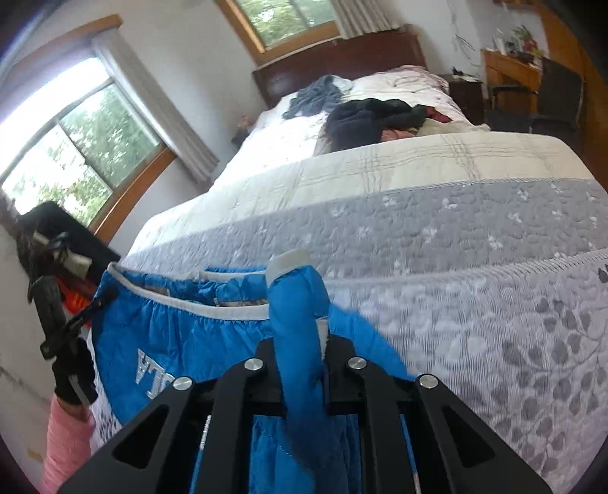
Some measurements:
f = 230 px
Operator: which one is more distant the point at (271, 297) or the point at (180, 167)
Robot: The point at (180, 167)
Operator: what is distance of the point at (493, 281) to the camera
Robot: 20 centimeters
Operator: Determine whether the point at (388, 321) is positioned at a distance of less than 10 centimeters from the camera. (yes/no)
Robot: No
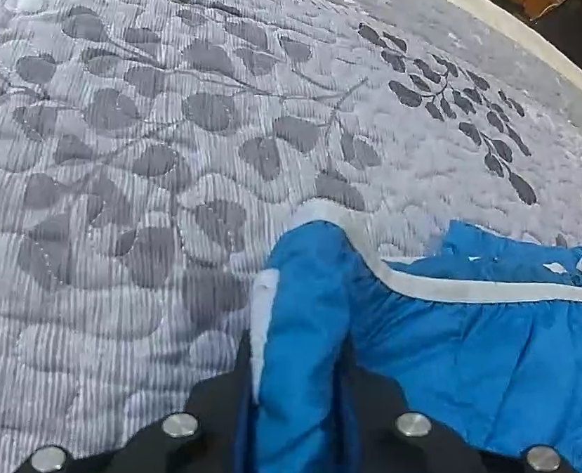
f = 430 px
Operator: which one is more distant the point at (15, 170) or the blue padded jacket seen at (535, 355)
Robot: The blue padded jacket seen at (535, 355)
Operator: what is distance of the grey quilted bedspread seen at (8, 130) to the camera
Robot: 14 centimeters
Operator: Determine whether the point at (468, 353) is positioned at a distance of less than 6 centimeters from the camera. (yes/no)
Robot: No
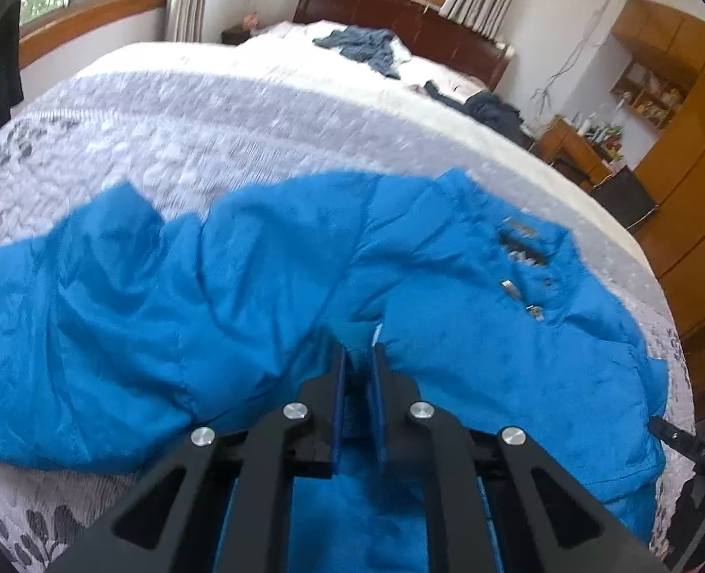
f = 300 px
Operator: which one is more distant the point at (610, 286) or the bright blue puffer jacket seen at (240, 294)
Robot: The point at (610, 286)
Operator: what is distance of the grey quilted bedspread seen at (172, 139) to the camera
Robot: 22 centimeters
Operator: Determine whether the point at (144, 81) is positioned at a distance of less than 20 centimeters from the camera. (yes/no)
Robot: No
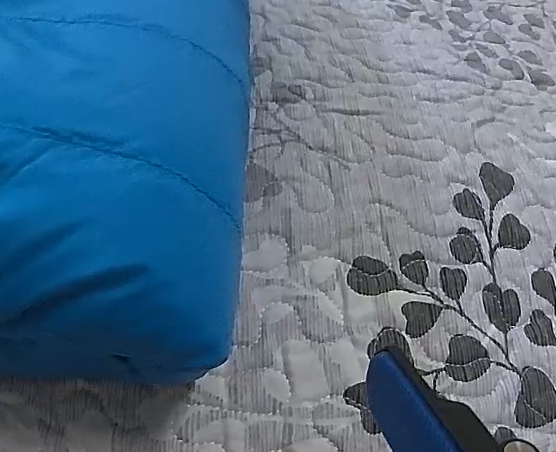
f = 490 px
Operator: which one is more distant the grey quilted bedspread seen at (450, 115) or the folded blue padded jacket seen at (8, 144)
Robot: The grey quilted bedspread
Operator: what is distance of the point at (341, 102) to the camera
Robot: 30 centimeters
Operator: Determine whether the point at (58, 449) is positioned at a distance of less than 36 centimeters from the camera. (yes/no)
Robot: Yes
